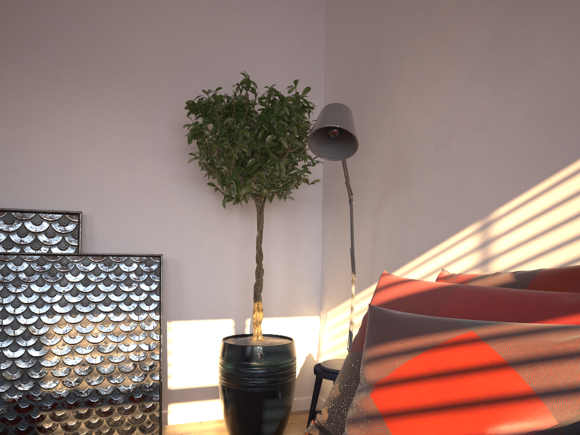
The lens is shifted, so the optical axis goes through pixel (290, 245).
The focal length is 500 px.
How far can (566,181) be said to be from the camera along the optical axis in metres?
1.65

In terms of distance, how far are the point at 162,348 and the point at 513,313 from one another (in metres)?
2.00

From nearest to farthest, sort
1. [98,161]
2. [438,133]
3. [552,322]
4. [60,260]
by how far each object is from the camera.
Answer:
1. [552,322]
2. [438,133]
3. [60,260]
4. [98,161]

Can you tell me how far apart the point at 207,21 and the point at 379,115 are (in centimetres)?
127

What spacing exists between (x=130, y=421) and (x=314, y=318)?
4.27 feet

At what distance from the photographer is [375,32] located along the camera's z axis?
2787 millimetres

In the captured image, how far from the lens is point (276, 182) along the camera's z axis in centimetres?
271

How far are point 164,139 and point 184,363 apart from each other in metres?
1.35

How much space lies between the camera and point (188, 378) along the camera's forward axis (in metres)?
3.04

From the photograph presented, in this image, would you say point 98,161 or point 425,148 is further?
point 98,161

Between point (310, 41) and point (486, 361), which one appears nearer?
point (486, 361)

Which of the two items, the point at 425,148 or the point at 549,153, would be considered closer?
the point at 549,153

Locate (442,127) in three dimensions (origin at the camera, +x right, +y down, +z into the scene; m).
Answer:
(0.68, -0.52, 2.24)

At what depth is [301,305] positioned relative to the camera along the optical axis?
3.32m

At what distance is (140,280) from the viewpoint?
2.77m

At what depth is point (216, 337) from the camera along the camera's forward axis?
122 inches

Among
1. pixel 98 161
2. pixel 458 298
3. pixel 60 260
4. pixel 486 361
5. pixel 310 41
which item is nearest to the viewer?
pixel 486 361

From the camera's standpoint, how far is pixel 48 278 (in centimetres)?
260

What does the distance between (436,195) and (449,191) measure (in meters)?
0.09

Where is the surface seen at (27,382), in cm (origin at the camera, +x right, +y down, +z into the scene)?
(-131, 68, 250)

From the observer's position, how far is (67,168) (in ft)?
9.20

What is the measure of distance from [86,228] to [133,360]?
79cm

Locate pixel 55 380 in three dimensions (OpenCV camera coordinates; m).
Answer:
(-1.19, 0.69, 2.55)
